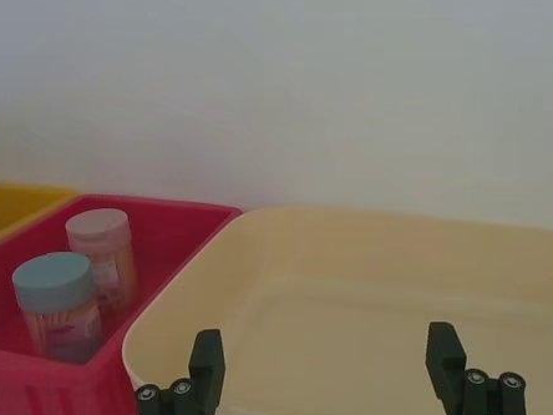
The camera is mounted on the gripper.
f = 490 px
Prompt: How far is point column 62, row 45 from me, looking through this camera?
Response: 18.8 inches.

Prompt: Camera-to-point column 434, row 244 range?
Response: Close to 15.9 inches.

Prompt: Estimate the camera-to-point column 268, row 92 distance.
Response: It's 16.7 inches away.

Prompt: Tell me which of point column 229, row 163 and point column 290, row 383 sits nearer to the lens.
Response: Pretty sure it's point column 290, row 383.

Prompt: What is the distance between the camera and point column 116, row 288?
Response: Looks like 16.6 inches.

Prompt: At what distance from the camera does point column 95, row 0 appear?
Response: The camera is 17.7 inches from point column 95, row 0.

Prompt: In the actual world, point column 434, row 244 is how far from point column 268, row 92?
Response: Straight line: 7.5 inches.

